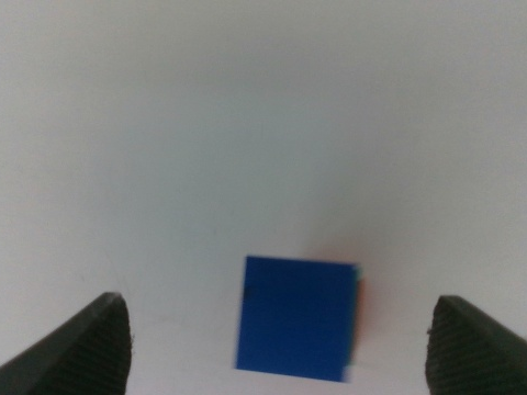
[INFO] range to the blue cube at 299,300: 21.7 centimeters
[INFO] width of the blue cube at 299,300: 4.8 centimeters
